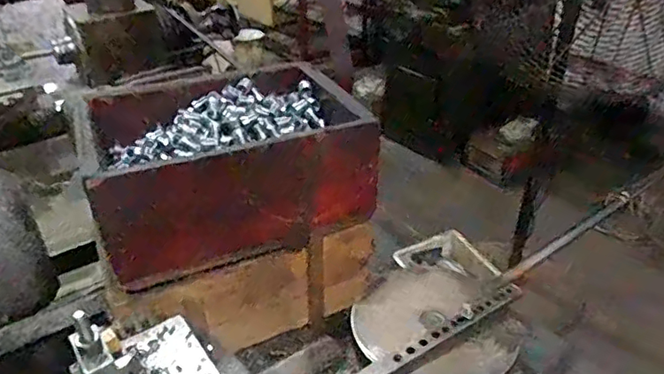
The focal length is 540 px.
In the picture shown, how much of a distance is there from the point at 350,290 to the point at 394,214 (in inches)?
9.91

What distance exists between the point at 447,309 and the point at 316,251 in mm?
192

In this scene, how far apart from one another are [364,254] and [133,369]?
0.373m

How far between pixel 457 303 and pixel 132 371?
1.211 ft

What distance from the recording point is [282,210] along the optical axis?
0.692 m

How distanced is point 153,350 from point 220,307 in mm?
187

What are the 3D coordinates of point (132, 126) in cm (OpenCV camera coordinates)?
(-29.0, -8.8, 78.9)

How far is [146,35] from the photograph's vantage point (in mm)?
1274

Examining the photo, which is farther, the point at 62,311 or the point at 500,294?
the point at 62,311

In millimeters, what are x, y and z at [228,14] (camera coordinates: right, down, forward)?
(-267, -446, 1404)

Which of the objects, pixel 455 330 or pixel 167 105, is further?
pixel 167 105

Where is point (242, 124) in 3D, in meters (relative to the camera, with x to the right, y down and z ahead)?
(-0.121, -0.084, 0.729)

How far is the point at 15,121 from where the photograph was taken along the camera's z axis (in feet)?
3.636

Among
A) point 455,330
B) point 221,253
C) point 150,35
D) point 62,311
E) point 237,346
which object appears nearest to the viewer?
point 455,330

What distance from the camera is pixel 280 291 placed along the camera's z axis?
75.2 cm

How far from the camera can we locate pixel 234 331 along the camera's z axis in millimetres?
745

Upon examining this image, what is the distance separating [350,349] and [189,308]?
0.702ft

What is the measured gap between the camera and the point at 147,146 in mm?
733

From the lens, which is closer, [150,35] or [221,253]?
[221,253]

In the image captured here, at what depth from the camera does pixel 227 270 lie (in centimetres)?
69.6

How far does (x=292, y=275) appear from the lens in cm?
74.5

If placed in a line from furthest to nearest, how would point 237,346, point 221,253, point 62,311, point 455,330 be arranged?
1. point 62,311
2. point 237,346
3. point 221,253
4. point 455,330

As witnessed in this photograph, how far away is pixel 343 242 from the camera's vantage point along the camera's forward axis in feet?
2.471
